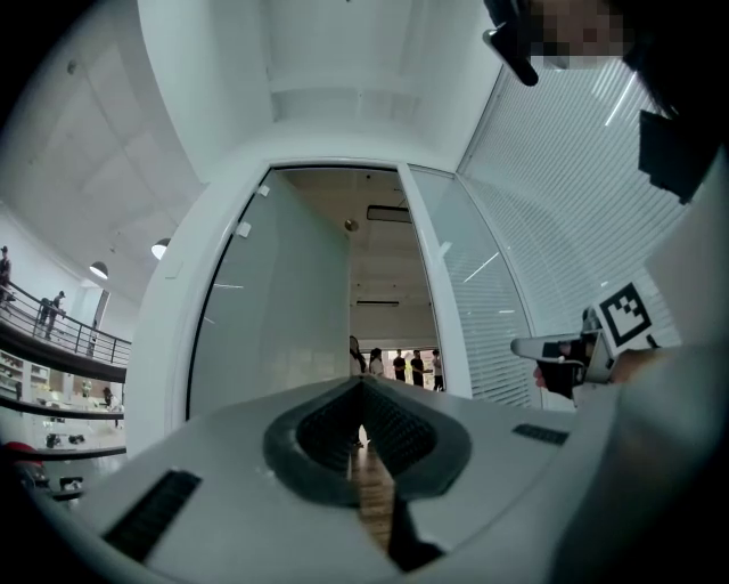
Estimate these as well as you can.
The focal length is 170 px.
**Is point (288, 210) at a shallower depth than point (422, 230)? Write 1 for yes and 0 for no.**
0

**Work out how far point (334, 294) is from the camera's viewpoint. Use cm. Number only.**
129.9

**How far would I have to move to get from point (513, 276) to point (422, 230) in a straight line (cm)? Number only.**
49.3

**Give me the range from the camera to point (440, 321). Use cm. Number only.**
56.3

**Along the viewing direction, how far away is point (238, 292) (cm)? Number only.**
65.2

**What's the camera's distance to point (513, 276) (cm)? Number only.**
66.7

